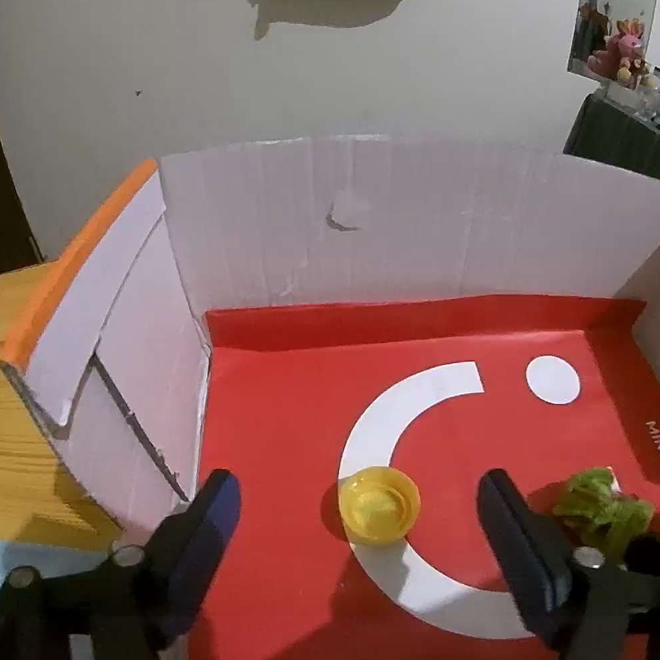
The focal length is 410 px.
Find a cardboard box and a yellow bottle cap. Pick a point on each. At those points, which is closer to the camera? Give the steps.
Cardboard box: pixel (273, 262), depth ≈ 17.6 cm
Yellow bottle cap: pixel (377, 497), depth ≈ 15.2 cm
Comparison: 15.2 < 17.6
Answer: yellow bottle cap
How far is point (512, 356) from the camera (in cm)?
21.3
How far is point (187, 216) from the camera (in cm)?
15.1
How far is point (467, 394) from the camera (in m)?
0.20
